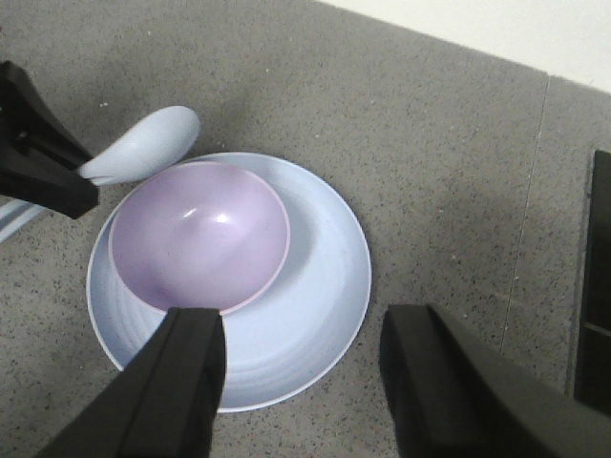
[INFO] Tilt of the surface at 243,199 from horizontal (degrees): 63 degrees
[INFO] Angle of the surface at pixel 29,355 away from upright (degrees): 90 degrees
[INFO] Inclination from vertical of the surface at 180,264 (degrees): 84 degrees
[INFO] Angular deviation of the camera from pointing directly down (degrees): 30 degrees
